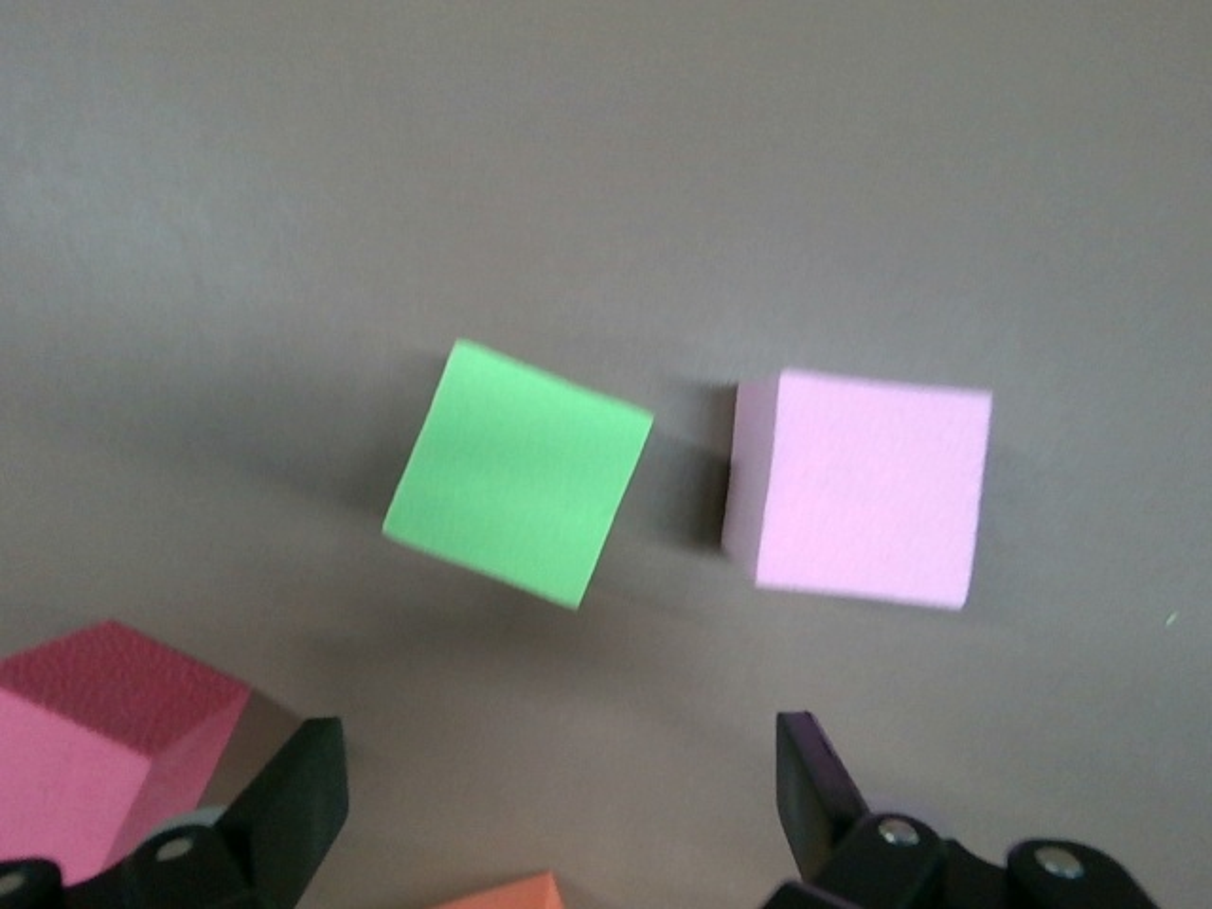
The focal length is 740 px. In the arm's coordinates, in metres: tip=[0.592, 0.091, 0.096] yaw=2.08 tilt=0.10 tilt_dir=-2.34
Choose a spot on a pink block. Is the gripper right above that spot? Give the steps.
Pink block: pixel (856, 472)
Going straight down, the gripper lands at: (586, 619)
Error right in the image: about 0.076 m
Error up in the image: about 0.054 m
Image right, in the arm's axes = (cos(yaw), sin(yaw)) = (cos(2.08), sin(2.08)) = (-0.487, 0.873)
Image up, in the arm's axes = (-sin(yaw), cos(yaw)) = (-0.873, -0.487)
Move = error right * image right + error up * image up = 0.076 * (-0.487, 0.873) + 0.054 * (-0.873, -0.487) = (-0.084, 0.040) m
Goal = tip + move = (0.592, 0.091) + (-0.084, 0.040) = (0.508, 0.131) m
Length of the move = sqrt((-0.084)^2 + 0.040^2) = 0.093 m
Lined up (within 0.02 m)? 0.093 >= 0.02, so no
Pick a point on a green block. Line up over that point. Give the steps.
Green block: pixel (523, 459)
Going straight down, the gripper lands at: (586, 619)
Error right in the image: about -0.012 m
Error up in the image: about 0.059 m
Image right, in the arm's axes = (cos(yaw), sin(yaw)) = (cos(2.08), sin(2.08)) = (-0.487, 0.873)
Image up, in the arm's axes = (-sin(yaw), cos(yaw)) = (-0.873, -0.487)
Move = error right * image right + error up * image up = -0.012 * (-0.487, 0.873) + 0.059 * (-0.873, -0.487) = (-0.046, -0.039) m
Goal = tip + move = (0.592, 0.091) + (-0.046, -0.039) = (0.546, 0.052) m
Length of the move = sqrt((-0.046)^2 + (-0.039)^2) = 0.060 m
Lined up before the move (within 0.02 m)? 0.060 >= 0.02, so no
